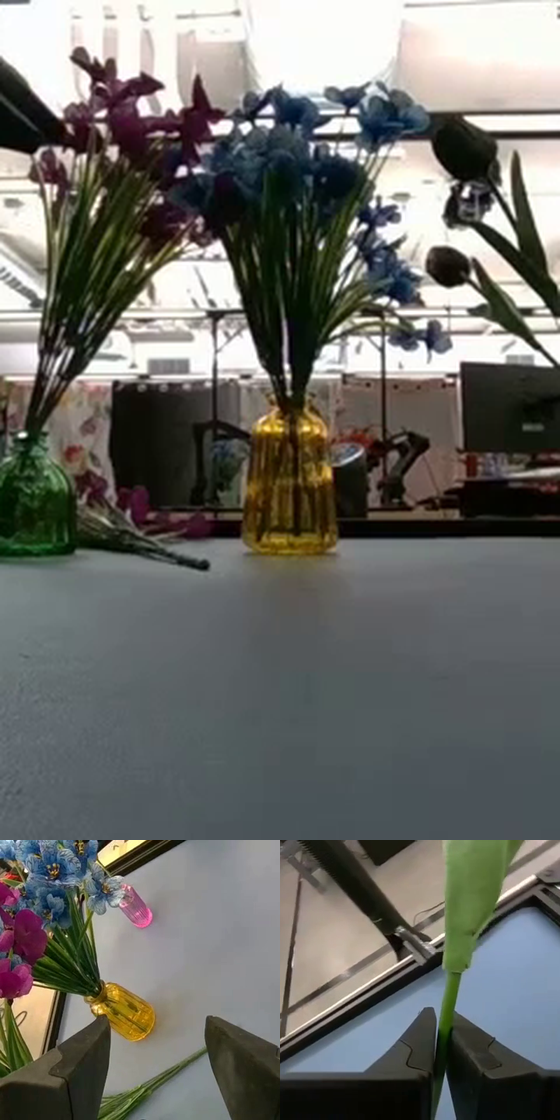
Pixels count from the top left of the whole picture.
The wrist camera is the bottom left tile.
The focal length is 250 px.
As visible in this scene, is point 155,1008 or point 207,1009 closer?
point 207,1009

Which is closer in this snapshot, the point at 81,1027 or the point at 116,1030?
the point at 116,1030

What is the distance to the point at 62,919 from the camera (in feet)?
0.67

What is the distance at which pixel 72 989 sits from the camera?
0.28m

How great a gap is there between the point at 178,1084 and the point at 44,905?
0.846 feet

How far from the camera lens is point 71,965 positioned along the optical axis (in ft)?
0.87

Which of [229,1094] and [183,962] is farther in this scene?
[183,962]

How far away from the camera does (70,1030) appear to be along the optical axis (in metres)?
0.48

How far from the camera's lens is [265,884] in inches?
15.55

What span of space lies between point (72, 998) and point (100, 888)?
15.30 inches

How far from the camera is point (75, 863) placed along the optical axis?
6.46 inches

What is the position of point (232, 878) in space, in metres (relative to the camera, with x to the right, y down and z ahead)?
(0.161, -0.177, 0.442)

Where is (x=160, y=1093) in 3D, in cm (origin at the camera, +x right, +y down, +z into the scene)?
(2.6, 14.7, 32.3)

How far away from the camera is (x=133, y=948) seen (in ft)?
1.64

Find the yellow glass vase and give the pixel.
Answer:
[122, 1010]

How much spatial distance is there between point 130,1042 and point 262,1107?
33.4 centimetres

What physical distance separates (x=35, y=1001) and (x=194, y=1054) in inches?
17.05

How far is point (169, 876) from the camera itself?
1.803ft
